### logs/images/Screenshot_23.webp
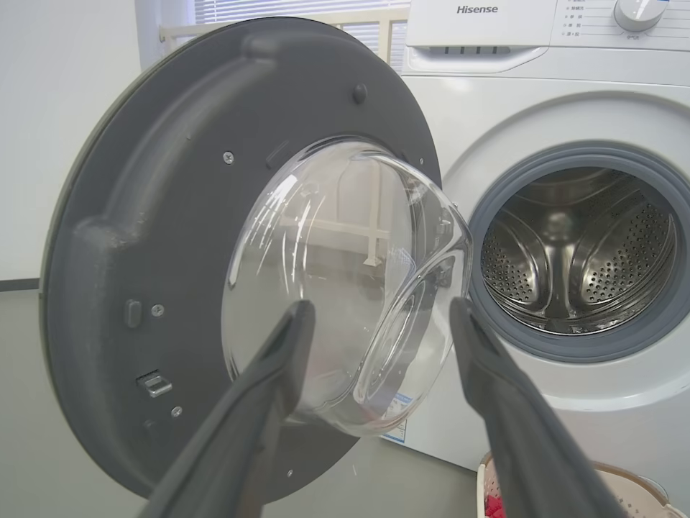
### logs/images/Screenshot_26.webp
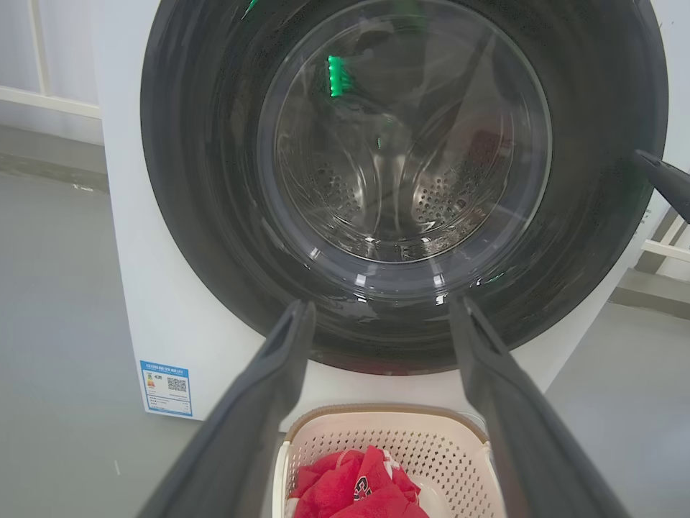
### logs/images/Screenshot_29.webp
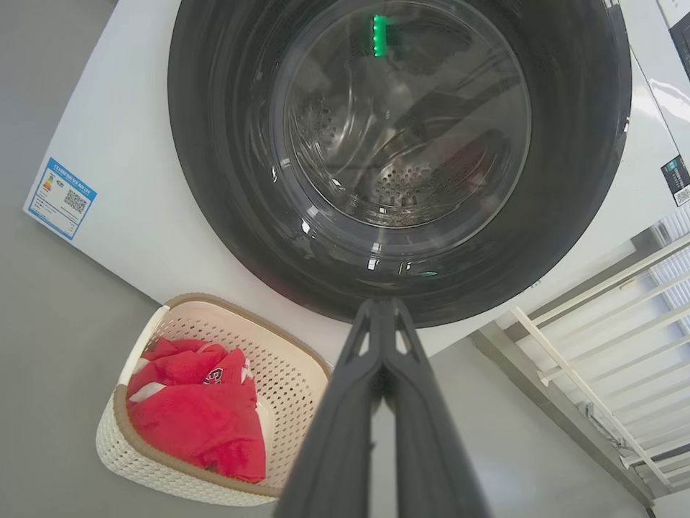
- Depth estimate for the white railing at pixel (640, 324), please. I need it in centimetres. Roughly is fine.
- 146 cm.
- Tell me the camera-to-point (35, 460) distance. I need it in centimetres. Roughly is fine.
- 40 cm.
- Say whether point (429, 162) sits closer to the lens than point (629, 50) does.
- No.
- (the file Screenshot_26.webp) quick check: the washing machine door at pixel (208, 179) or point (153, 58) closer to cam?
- Point (153, 58).
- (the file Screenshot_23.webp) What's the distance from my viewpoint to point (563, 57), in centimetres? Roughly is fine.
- 41 cm.
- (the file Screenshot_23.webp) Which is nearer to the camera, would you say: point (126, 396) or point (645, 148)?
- Point (126, 396).
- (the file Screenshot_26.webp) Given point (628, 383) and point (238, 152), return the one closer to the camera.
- Point (238, 152).
